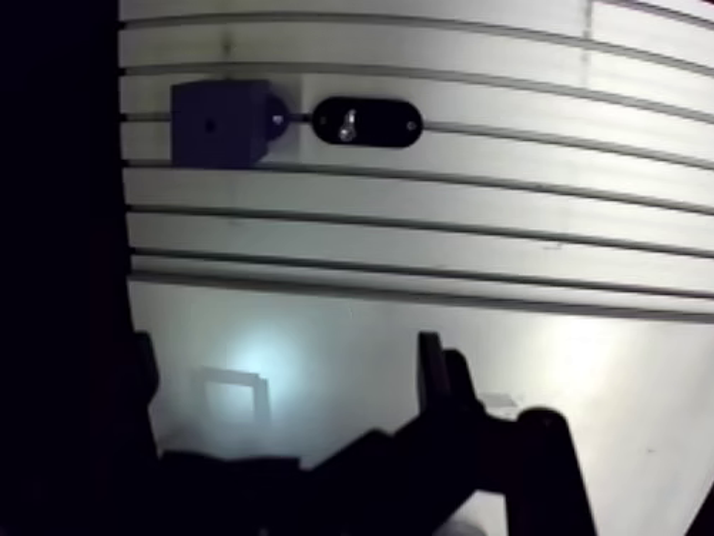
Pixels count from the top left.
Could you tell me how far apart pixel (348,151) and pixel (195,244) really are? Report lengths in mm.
~192 mm
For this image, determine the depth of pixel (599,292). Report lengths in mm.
~554 mm
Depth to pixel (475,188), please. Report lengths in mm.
~525 mm
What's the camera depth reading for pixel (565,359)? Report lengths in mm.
~572 mm
